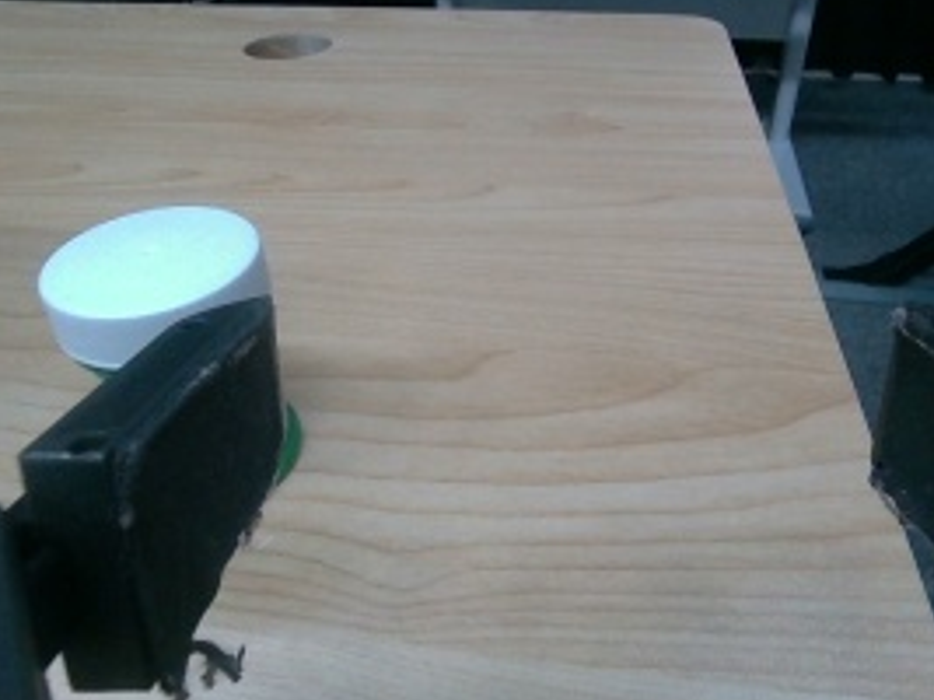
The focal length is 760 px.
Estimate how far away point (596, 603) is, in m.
0.146
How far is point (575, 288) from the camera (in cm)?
23.3
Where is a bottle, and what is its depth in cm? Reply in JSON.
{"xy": [159, 288], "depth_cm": 13.7}
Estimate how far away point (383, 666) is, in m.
0.136
